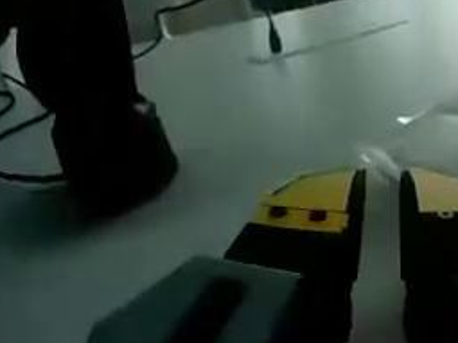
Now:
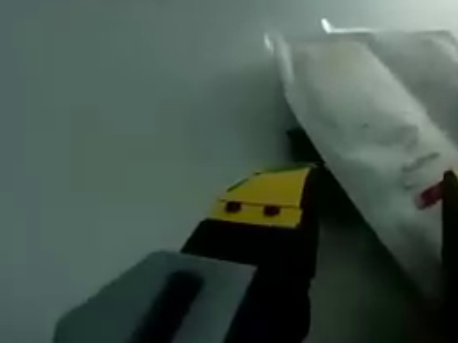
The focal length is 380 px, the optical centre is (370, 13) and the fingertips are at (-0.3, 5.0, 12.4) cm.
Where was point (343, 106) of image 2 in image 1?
[444, 161]
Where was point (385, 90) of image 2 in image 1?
out of view
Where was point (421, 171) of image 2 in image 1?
out of view
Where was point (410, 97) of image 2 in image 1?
out of view
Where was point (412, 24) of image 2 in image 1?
out of view
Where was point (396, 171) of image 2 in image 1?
out of view
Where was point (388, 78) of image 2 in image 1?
out of view
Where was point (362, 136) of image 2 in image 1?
out of view
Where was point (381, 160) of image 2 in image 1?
out of view
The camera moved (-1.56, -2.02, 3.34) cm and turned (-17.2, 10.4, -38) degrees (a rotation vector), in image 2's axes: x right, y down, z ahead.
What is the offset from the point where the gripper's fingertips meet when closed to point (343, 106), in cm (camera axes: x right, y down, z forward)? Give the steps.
Match in image 1: (444, 161)
Lens distortion: too large to triangulate
Depth ≈ 15.3 cm
Right of the camera = (x - centre x) · depth / focal length = (343 - 370) · 15.3 / 380 = -1.1 cm
Down from the camera = (y - centre y) · depth / focal length = (106 - 13) · 15.3 / 380 = 3.7 cm
From the fingertips = (right, down, depth) - fingertips = (-1.1, 3.7, 15.3) - (-0.3, 5.0, 12.4) = (-0.8, -1.3, 2.9) cm
Would closing now pinch that exact spot? no
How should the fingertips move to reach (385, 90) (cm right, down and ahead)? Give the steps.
Match in image 1: out of view, so can't triangulate
Depth ≈ 17.1 cm
Right of the camera = (x - centre x) · depth / focal length = (385 - 370) · 17.1 / 380 = 0.7 cm
Down from the camera = (y - centre y) · depth / focal length = (90 - 13) · 17.1 / 380 = 3.5 cm
From the fingertips = (right, down, depth) - fingertips = (0.7, 3.5, 17.1) - (-0.3, 5.0, 12.4) = (1.0, -1.5, 4.7) cm
Would closing now pinch that exact spot? no
